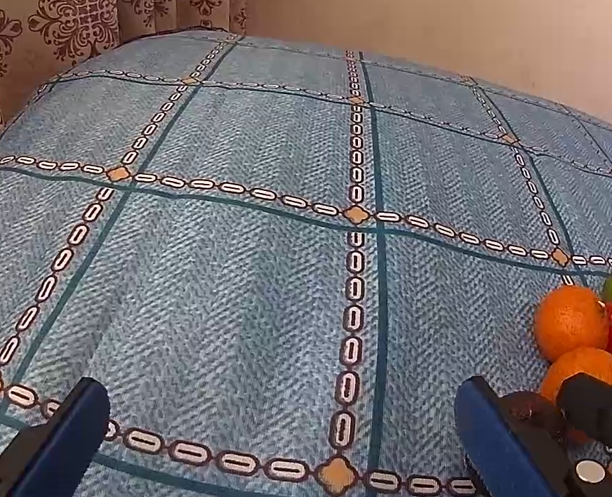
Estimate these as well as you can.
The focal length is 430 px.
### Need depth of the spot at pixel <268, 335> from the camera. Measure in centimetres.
16.0 centimetres

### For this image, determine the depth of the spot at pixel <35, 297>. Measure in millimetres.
152 millimetres

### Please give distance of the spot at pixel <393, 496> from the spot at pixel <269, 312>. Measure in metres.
0.084 metres

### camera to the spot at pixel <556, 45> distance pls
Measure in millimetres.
899 millimetres

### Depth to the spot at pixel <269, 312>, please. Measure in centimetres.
16.7 centimetres

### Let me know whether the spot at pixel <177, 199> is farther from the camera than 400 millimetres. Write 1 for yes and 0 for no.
0

